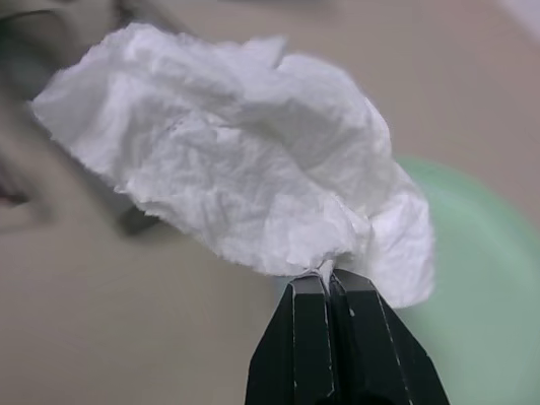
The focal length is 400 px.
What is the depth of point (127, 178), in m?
0.093
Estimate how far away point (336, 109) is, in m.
0.105
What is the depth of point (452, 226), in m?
0.271
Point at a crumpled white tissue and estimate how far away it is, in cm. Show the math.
Position in the image: (253, 152)
Edges: (204, 243), (312, 58)
Span in pixels = sqrt((312 - 204)^2 + (243 - 58)^2) = 214 px
True span: about 6.0 cm
Distance from the camera = focal length * true span / span in pixels = 400 * 6.0 / 214 = 11.2 cm
